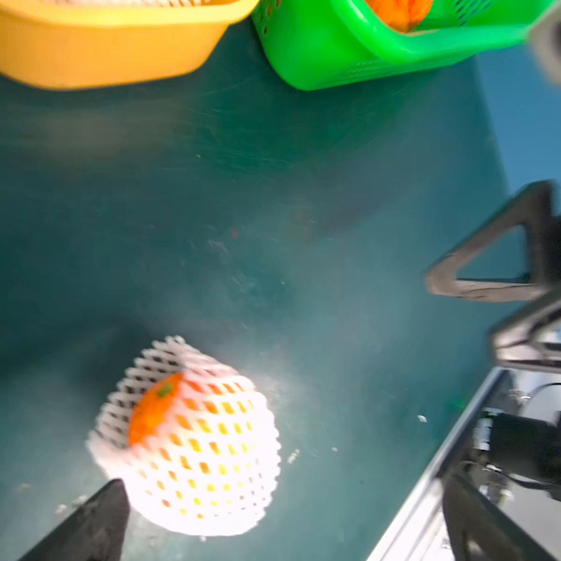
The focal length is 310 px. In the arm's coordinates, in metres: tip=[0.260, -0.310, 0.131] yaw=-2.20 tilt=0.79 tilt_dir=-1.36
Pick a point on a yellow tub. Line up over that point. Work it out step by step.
Yellow tub: at (53, 45)
Where the gripper would land: (221, 428)
Error right in the picture ~ -0.068 m
Error up in the picture ~ 0.152 m
Picture right, in the arm's axes = (cos(yaw), sin(yaw)) = (cos(-2.20), sin(-2.20)) = (-0.589, -0.808)
Picture up, in the arm's axes = (-sin(yaw), cos(yaw)) = (0.808, -0.589)
Move = error right * picture right + error up * picture up = -0.068 * (-0.589, -0.808) + 0.152 * (0.808, -0.589) = (0.163, -0.035) m
Goal = tip + move = (0.260, -0.310) + (0.163, -0.035) = (0.423, -0.345) m
Distance to move = sqrt(0.163**2 + (-0.035)**2) = 0.167 m
Lined up before the move (within 0.02 m)? 0.167 >= 0.02, so no
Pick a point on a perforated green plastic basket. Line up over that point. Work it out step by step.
Perforated green plastic basket: at (327, 41)
Where the gripper would land: (221, 428)
Error right in the picture ~ 0.065 m
Error up in the picture ~ 0.206 m
Picture right, in the arm's axes = (cos(yaw), sin(yaw)) = (cos(-2.20), sin(-2.20)) = (-0.589, -0.808)
Picture up, in the arm's axes = (-sin(yaw), cos(yaw)) = (0.808, -0.589)
Move = error right * picture right + error up * picture up = 0.065 * (-0.589, -0.808) + 0.206 * (0.808, -0.589) = (0.128, -0.174) m
Goal = tip + move = (0.260, -0.310) + (0.128, -0.174) = (0.388, -0.484) m
Distance to move = sqrt(0.128**2 + (-0.174)**2) = 0.216 m
Lined up before the move (within 0.02 m)? 0.216 >= 0.02, so no
